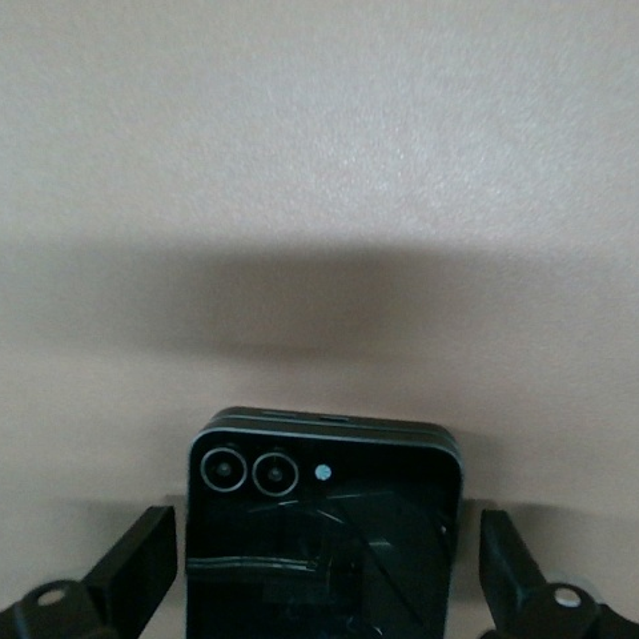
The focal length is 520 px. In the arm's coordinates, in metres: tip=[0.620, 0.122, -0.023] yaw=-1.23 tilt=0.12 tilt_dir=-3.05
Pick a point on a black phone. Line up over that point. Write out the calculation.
Black phone: pixel (324, 515)
Where the gripper would land: (329, 520)
Offset right in the picture ≈ 0.002 m
Offset up in the picture ≈ 0.020 m
Picture right, in the arm's axes = (cos(yaw), sin(yaw)) = (cos(-1.23), sin(-1.23)) = (0.334, -0.942)
Picture up, in the arm's axes = (-sin(yaw), cos(yaw)) = (0.942, 0.334)
Move = offset right × picture right + offset up × picture up = 0.002 × (0.334, -0.942) + 0.020 × (0.942, 0.334) = (0.020, 0.005) m
Target = tip + move = (0.620, 0.122) + (0.020, 0.005) = (0.640, 0.127) m
Distance to move = √(0.020² + 0.005²) = 0.021 m
Already lined up (within 0.02 m)? 0.021 ≥ 0.02, so no
